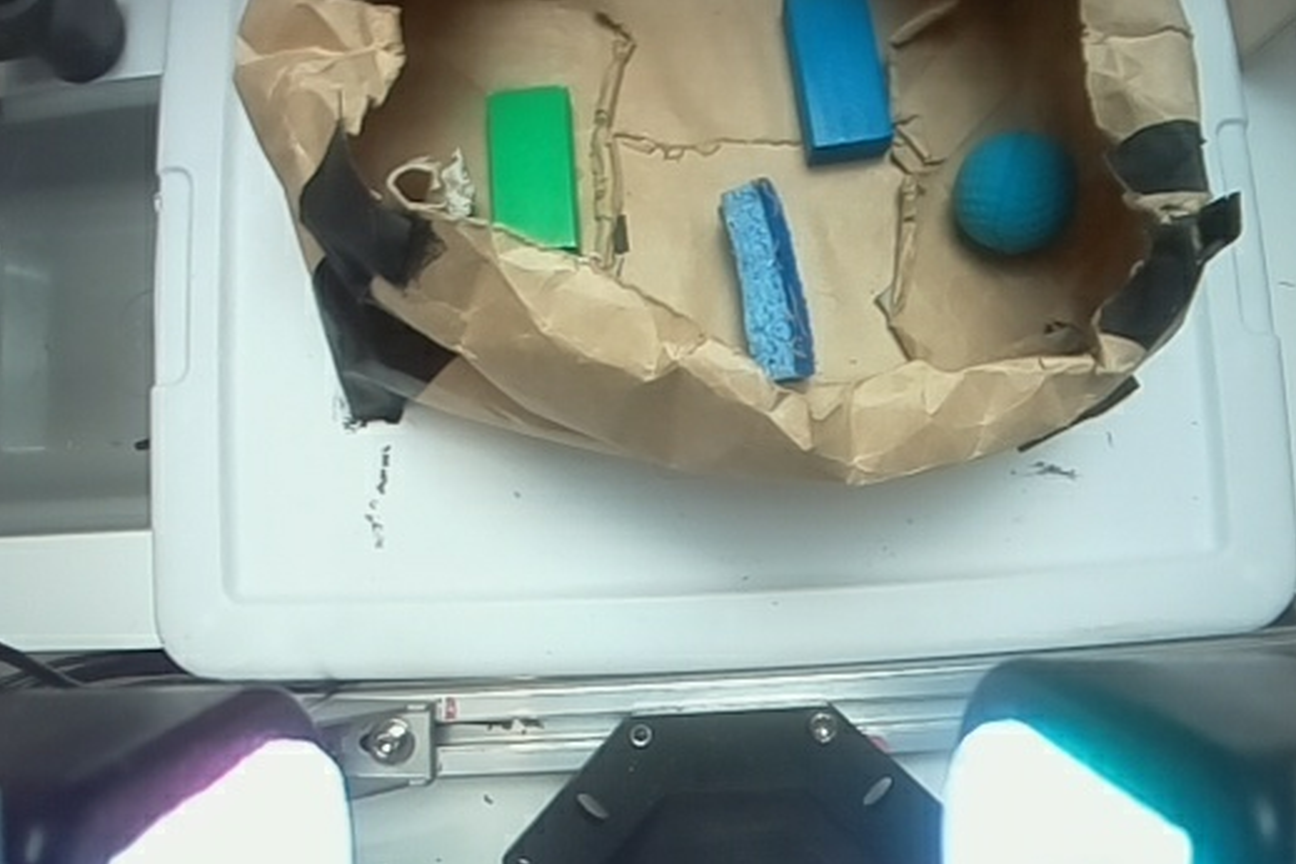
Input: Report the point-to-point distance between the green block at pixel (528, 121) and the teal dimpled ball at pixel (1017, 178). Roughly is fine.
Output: about 6 inches
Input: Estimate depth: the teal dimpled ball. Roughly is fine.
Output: about 10 inches
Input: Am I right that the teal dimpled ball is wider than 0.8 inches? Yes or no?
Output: yes
